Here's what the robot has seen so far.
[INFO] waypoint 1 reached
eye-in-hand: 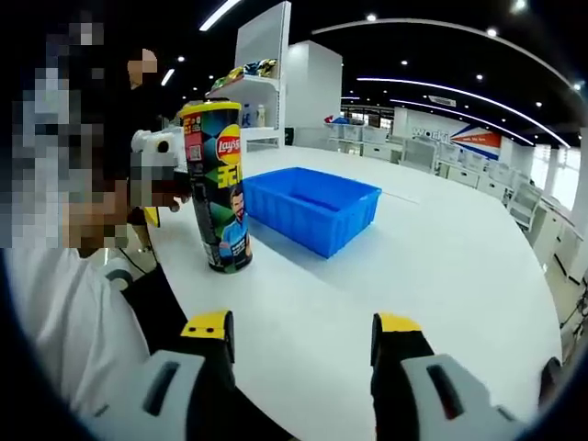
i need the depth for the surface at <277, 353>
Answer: 5.8 inches.
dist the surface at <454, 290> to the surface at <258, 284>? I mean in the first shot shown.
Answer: 10.7 inches.
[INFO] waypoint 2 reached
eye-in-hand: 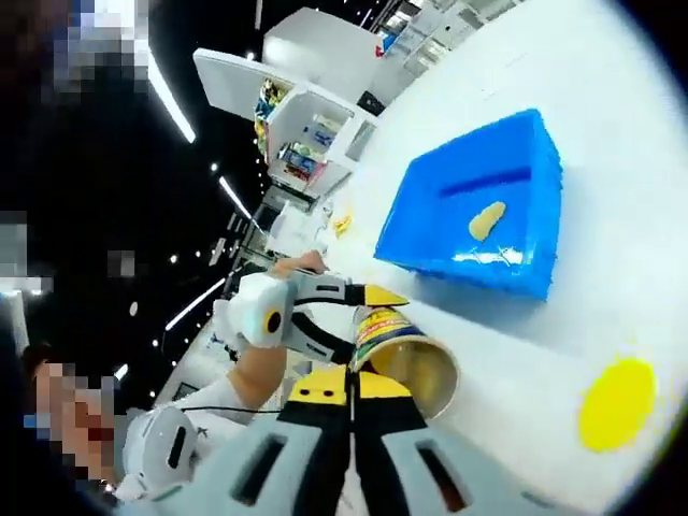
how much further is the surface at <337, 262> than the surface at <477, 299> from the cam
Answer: 19.2 inches.
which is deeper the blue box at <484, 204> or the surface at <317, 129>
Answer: The surface at <317, 129>.
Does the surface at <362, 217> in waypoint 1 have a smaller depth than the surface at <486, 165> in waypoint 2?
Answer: No.
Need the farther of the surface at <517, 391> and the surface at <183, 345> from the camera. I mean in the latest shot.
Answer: The surface at <183, 345>.
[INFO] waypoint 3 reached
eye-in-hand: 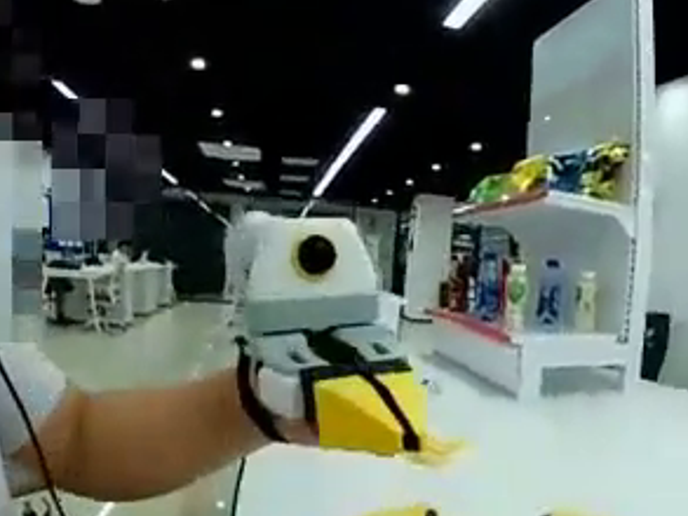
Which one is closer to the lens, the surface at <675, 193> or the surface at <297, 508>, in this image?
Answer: The surface at <297, 508>.
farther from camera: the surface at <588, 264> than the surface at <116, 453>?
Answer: Yes.
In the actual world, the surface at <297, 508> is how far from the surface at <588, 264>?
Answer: 44.5 inches.
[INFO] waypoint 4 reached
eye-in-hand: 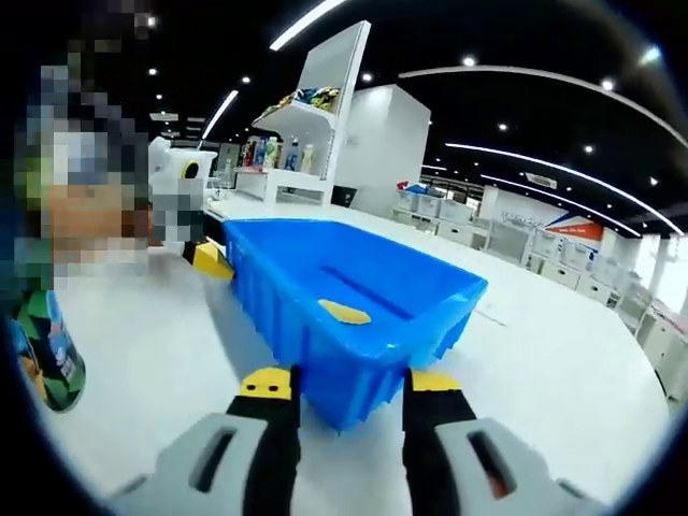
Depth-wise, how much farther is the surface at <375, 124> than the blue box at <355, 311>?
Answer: 95.3 inches.
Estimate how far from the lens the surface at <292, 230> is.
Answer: 11.0 inches.
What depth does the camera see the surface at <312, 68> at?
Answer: 49.4 inches.
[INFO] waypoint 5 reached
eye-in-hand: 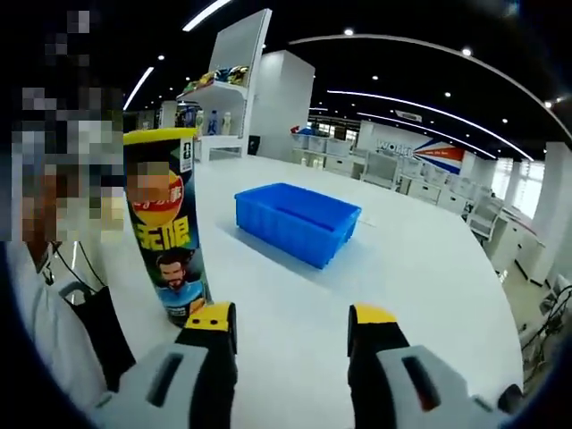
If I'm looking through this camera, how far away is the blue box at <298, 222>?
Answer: 11.8 inches.
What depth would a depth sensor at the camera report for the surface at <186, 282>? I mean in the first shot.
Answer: 8.4 inches.
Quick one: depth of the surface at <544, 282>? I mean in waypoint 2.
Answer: 5.2 inches.
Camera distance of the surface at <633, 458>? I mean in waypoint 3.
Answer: 27.5 inches.
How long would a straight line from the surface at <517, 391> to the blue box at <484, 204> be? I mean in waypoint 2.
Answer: 8.6 inches.
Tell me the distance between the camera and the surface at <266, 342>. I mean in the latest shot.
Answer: 6.8 inches.
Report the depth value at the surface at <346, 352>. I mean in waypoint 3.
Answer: 10.3 inches.
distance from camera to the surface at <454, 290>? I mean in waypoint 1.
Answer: 7.9 inches.
